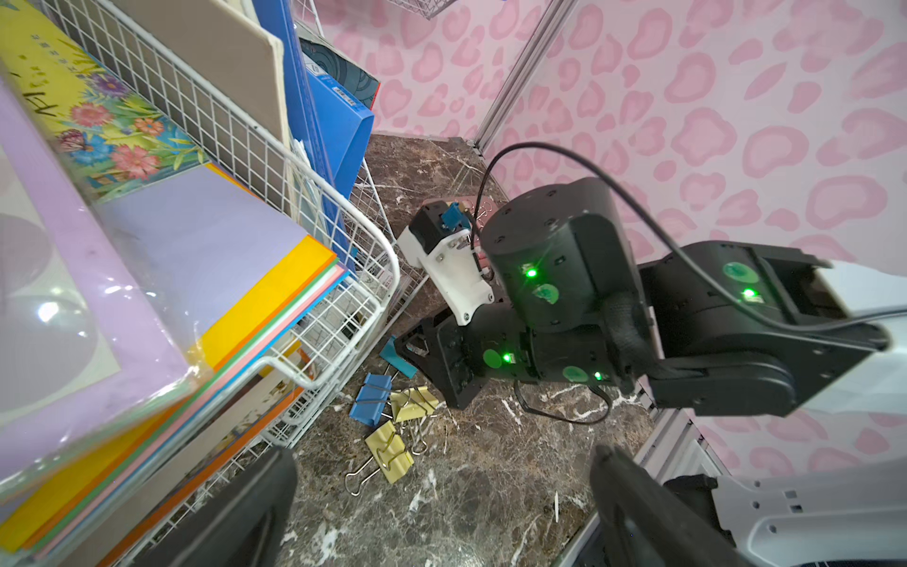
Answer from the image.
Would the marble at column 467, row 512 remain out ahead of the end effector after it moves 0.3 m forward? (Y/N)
N
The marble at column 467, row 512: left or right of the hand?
right
